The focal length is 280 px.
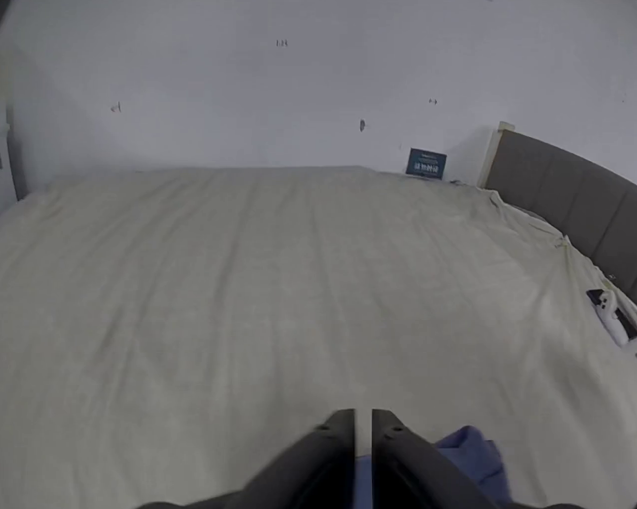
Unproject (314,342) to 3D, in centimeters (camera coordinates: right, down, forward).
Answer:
(-0.7, 10.4, 32.2)

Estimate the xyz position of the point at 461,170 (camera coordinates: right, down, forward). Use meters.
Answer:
(0.628, -0.401, 1.137)

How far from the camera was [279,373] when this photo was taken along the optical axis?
0.282m

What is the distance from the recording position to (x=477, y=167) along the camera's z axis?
113.2cm

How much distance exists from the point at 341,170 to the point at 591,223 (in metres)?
0.853

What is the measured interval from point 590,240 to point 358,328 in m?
0.752

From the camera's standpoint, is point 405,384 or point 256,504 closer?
point 256,504

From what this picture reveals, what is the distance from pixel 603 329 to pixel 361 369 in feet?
1.732

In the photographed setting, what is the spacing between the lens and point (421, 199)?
80.5 centimetres

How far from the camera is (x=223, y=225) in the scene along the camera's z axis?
548 millimetres

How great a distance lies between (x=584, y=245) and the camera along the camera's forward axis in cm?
56.4

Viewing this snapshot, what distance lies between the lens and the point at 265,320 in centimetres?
34.4

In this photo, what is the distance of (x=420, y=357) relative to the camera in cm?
31.2

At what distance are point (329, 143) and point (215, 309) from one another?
2.856 ft

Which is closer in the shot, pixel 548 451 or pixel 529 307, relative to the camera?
pixel 548 451

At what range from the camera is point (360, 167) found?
1086 mm

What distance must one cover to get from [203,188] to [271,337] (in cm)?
57.2

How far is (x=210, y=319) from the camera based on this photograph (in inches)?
13.26

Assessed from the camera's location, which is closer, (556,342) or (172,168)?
(556,342)

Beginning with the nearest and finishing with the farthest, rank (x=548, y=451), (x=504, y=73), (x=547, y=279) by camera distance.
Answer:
(x=548, y=451)
(x=547, y=279)
(x=504, y=73)

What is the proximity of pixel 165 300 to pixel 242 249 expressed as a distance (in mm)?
163

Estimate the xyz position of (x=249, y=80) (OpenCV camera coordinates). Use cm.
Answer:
(-26.7, -62.6, 88.8)

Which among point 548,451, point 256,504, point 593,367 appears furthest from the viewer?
point 593,367
